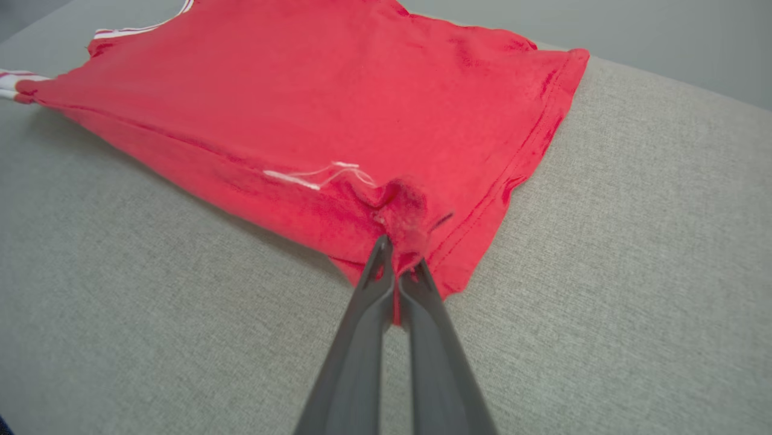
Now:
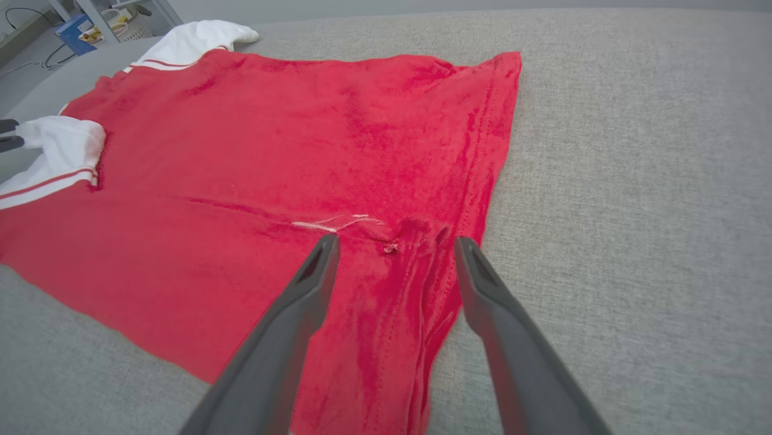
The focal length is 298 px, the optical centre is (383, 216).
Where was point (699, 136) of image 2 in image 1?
[716, 209]
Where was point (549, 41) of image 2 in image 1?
[610, 93]
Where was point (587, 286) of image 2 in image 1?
[605, 304]
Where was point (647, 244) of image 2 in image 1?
[658, 284]
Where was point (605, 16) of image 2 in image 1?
[660, 84]
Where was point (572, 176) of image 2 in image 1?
[609, 214]
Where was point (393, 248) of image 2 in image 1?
moved
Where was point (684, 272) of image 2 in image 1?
[681, 312]
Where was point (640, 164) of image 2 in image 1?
[665, 219]
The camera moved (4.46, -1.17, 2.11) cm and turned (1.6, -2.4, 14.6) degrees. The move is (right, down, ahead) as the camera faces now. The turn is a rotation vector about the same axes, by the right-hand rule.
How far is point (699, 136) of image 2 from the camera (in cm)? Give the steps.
Match in image 1: (716, 209)
Lens distortion: too large to triangulate
Depth ≈ 15.5 cm
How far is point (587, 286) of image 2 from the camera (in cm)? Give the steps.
Match in image 1: (605, 304)
Lens distortion: small
With the camera's turn undone = (605, 304) rotated by (-1.6, 2.4, -14.6) degrees = (643, 253)
Shift in x = 643 - 587 = 56 px
Pixels from centre = 643 - 383 = 260 px
Depth = (focal length × move right - pixels from centre × move ahead) / shift = (298 × 4.46 - 260 × 2.11) / 56 = (1329.08 - 548.6) / 56 = 780.48 / 56 = 13.9 cm
